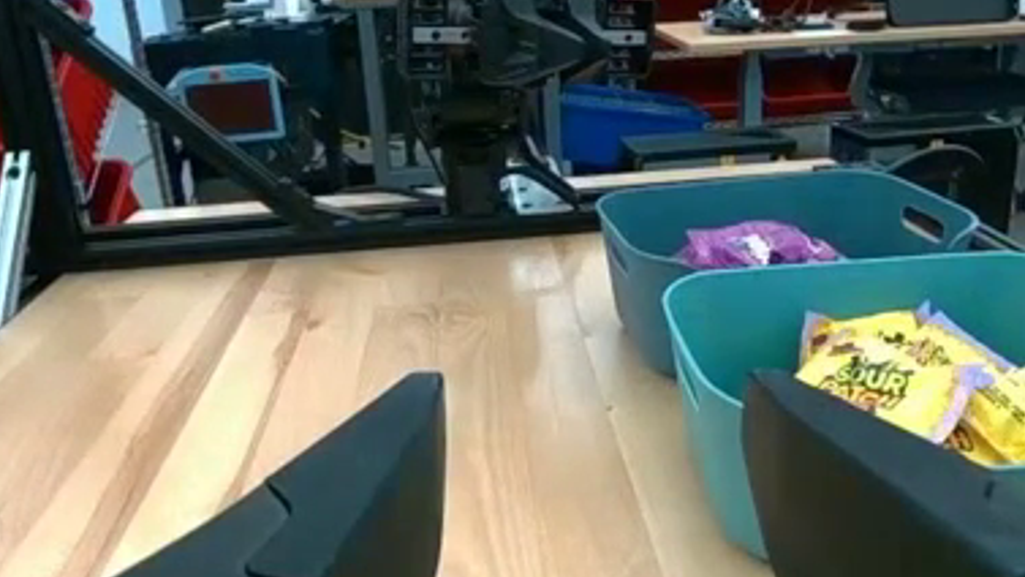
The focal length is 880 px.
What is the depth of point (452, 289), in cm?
65.9
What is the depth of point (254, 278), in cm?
70.6
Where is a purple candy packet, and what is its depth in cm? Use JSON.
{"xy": [759, 243], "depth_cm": 52.0}
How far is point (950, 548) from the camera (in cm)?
6.5
